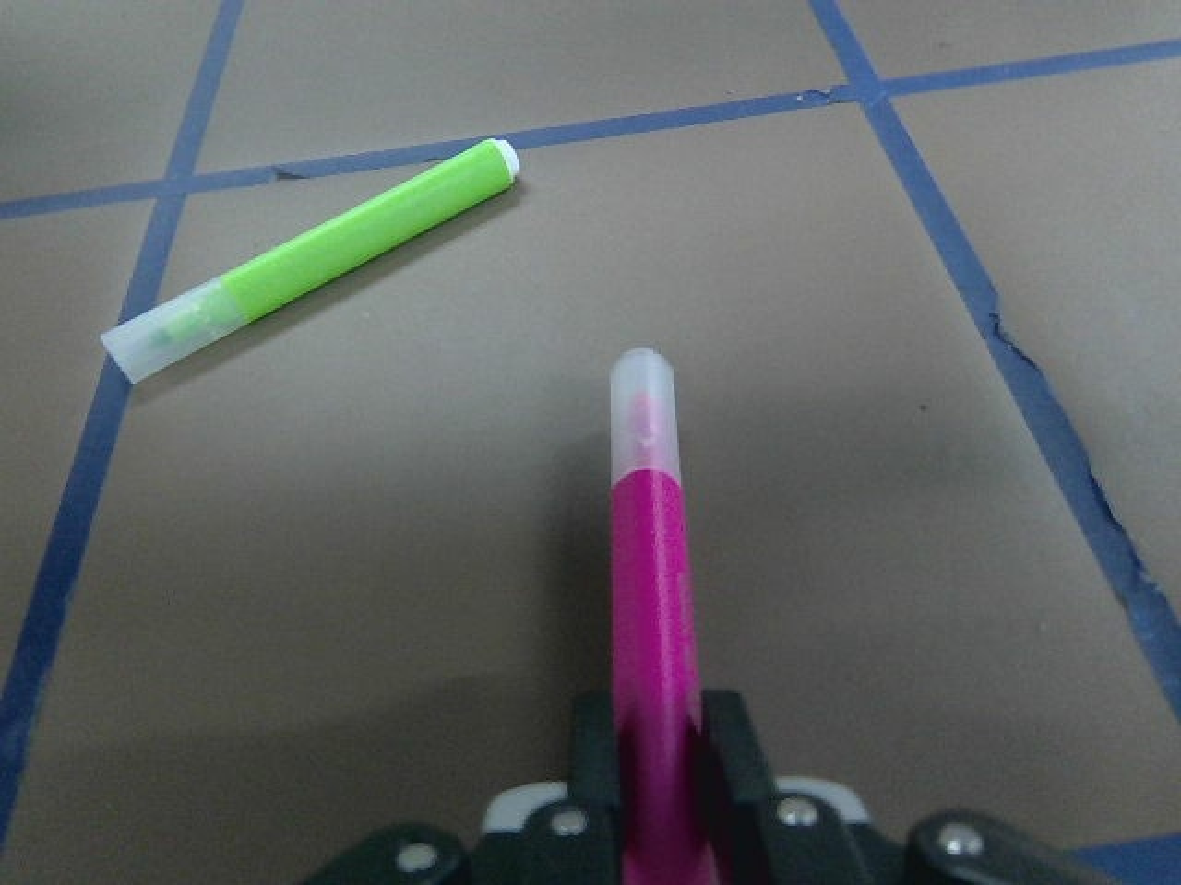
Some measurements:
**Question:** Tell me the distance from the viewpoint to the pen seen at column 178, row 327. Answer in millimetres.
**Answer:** 237 millimetres

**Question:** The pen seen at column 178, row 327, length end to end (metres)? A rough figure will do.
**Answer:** 0.13 metres

